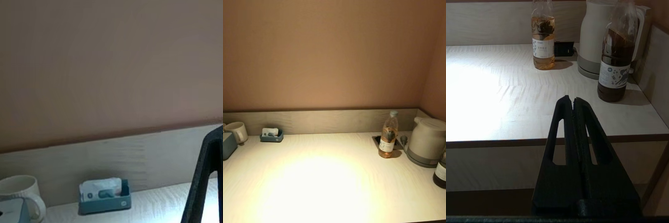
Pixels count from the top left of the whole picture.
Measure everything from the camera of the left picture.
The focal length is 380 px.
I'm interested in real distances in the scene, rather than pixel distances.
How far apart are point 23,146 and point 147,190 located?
30.5 cm

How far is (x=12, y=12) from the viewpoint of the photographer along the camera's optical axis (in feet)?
2.707

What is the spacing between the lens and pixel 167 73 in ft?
2.958

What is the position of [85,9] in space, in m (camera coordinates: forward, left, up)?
(0.840, 0.047, 0.207)

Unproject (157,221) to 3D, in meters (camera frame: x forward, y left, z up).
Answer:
(0.811, -0.098, -0.239)

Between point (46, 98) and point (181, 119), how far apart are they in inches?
12.37

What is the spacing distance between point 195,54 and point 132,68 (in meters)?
0.151

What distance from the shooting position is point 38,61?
858mm

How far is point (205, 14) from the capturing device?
0.872 metres

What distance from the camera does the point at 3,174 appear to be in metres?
0.902

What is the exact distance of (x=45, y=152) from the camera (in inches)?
35.47

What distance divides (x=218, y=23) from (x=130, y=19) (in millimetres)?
205

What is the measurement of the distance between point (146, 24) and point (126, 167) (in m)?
0.336

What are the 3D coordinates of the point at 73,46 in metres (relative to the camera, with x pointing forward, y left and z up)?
(0.859, 0.073, 0.134)

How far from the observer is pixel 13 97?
0.875m

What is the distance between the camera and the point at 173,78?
0.908 m

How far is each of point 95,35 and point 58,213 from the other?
0.406 m

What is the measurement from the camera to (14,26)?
32.84 inches
